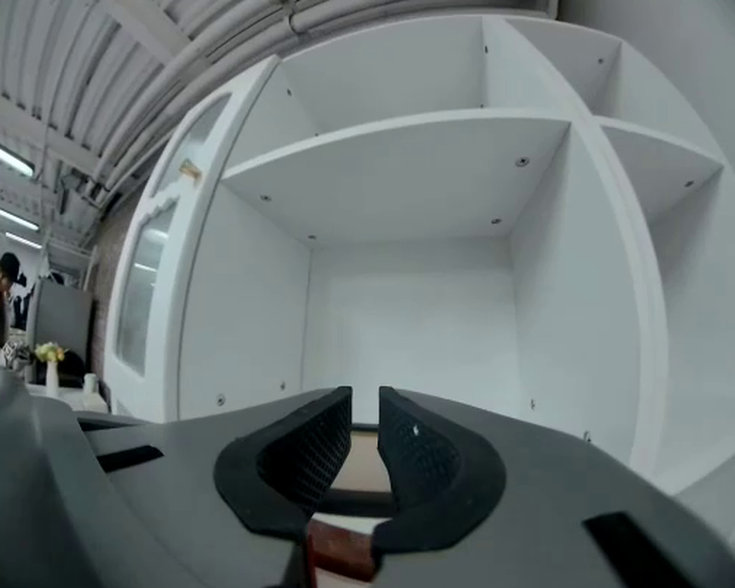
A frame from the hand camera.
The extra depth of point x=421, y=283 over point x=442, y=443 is 11.8 inches.
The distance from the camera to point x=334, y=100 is 14.3 inches.
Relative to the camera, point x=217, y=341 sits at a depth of 9.0 inches.
